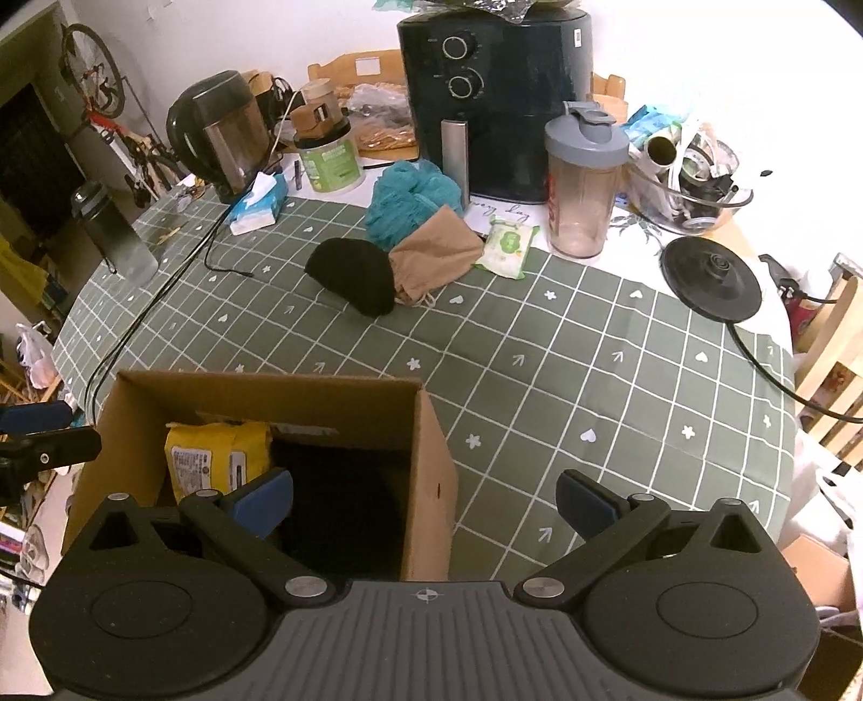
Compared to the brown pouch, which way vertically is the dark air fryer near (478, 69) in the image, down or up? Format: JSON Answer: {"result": "up"}
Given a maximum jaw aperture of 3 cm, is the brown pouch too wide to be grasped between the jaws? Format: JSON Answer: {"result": true}
